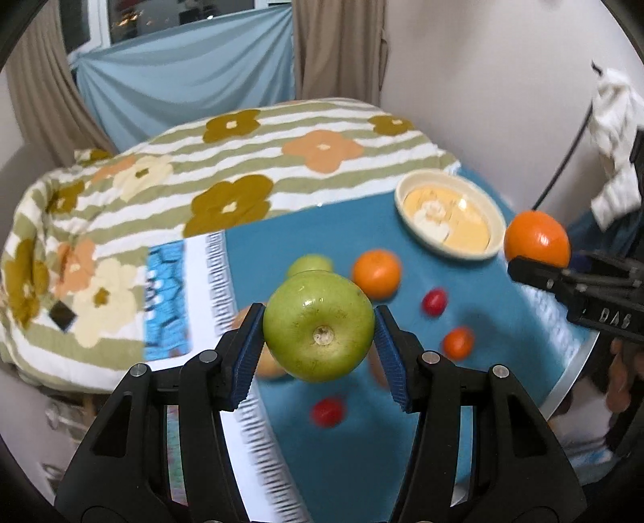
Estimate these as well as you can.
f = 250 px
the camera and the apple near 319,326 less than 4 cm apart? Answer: Nope
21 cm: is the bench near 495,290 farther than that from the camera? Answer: Yep
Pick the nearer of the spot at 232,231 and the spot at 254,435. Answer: The spot at 254,435
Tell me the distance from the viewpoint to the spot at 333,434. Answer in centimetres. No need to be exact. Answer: 19 cm
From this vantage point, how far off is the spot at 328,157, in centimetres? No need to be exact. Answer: 82 cm
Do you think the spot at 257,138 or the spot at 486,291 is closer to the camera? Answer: The spot at 486,291
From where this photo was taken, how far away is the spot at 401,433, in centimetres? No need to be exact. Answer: 19 cm
